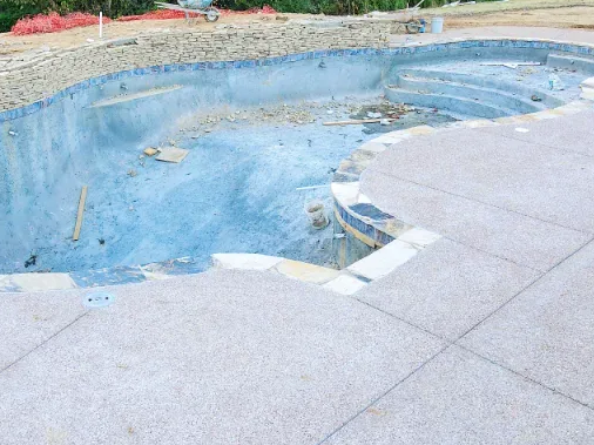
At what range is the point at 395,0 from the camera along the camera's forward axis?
19110 millimetres

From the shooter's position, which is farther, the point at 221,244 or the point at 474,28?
the point at 474,28

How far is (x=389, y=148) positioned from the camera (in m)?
6.74

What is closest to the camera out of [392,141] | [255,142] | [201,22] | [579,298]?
[579,298]

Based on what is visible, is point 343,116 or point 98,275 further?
point 343,116

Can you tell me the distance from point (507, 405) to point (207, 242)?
222 inches

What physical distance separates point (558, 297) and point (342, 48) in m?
9.67

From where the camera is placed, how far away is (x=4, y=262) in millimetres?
8504

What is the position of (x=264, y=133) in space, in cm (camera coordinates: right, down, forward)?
(-54, -149, 1142)

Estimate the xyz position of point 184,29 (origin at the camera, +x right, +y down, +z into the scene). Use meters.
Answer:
(-2.03, -3.50, 12.23)

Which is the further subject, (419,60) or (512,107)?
(419,60)

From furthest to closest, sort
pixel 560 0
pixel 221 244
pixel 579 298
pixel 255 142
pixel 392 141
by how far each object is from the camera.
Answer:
pixel 560 0 > pixel 255 142 > pixel 221 244 > pixel 392 141 > pixel 579 298

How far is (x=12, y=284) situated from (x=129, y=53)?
314 inches

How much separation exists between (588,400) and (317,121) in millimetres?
8889

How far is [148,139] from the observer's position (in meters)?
11.3

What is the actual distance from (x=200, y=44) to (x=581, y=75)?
6554 millimetres

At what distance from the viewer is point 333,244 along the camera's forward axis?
6100mm

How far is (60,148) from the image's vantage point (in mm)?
10086

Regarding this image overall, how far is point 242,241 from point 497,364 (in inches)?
200

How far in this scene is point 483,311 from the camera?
4103 millimetres

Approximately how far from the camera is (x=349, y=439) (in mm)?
3068

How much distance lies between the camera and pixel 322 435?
3089 millimetres

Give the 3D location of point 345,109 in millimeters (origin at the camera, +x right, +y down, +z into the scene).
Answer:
(871, -2042, 12480)
